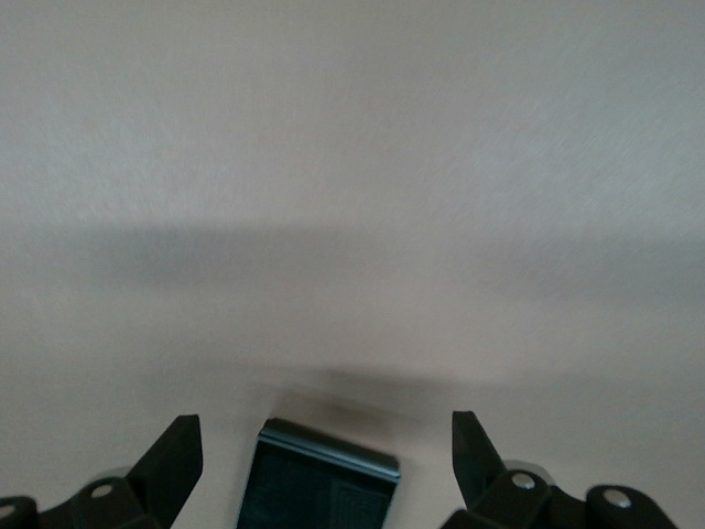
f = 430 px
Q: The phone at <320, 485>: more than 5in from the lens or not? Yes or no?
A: Yes.
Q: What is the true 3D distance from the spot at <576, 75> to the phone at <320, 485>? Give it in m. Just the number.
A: 0.215
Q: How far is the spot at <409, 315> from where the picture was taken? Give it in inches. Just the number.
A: 7.9
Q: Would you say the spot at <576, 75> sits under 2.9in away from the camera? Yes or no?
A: No.
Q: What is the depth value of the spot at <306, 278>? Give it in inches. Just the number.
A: 8.0
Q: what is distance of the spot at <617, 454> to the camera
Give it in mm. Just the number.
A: 198
